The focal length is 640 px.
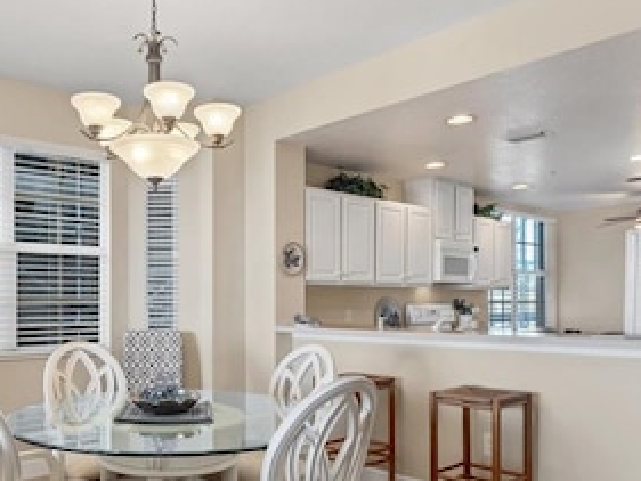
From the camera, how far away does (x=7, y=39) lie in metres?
3.54

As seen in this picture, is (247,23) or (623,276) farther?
(623,276)

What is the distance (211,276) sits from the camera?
4.66 meters

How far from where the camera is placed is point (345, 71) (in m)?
4.35

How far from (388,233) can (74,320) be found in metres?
2.88

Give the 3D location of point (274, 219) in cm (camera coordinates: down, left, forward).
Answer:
(-14, 37, 476)

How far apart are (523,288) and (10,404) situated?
7.19 meters

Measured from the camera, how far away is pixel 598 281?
30.9ft

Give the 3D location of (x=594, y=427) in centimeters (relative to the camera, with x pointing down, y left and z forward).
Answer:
(96, -134, 347)

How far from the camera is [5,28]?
340cm

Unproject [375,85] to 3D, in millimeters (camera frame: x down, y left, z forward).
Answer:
(-925, -288, 4172)

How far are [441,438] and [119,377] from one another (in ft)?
6.52

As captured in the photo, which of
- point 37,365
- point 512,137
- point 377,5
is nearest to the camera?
point 377,5

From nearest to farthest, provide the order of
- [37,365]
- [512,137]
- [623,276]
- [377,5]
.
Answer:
[377,5] → [37,365] → [512,137] → [623,276]

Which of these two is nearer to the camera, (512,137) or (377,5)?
(377,5)

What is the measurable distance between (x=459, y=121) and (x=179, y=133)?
237 centimetres

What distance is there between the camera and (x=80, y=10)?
3251mm

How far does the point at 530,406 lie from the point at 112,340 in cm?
281

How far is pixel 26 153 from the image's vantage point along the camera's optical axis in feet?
14.1

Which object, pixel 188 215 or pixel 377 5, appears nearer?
pixel 377 5

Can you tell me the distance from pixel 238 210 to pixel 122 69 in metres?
1.36

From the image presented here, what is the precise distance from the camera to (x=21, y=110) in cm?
423

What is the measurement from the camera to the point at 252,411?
9.13ft
